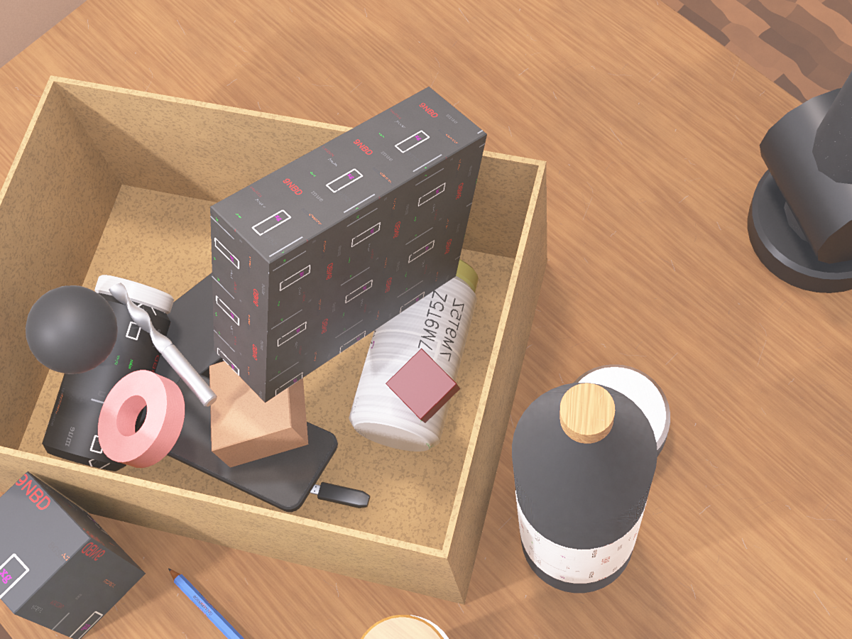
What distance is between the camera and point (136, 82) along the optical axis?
116.6cm

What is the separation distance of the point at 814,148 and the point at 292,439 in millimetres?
452

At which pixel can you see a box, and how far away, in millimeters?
(253, 419), 927 millimeters

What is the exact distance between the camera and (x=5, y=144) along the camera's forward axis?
1.152 metres

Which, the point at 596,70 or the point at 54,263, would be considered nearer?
the point at 54,263

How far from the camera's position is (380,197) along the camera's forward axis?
0.800m

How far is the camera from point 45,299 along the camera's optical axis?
2.955ft

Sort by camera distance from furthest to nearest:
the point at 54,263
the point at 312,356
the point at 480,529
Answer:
the point at 54,263 > the point at 480,529 > the point at 312,356

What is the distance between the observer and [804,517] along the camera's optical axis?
0.946 meters

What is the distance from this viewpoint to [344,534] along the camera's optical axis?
2.630 feet

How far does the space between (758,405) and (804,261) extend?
122mm

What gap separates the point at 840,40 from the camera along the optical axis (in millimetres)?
1898

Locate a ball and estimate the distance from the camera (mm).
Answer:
(71, 329), 889 mm

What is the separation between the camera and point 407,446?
0.976 m

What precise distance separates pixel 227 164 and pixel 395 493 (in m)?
0.308

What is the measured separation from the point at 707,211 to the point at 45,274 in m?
0.563

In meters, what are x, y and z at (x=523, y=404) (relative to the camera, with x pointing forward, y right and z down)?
(1.003, 0.080, 0.070)

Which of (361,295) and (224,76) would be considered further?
(224,76)

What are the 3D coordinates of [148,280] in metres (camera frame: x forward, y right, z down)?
(1.078, -0.244, -0.034)
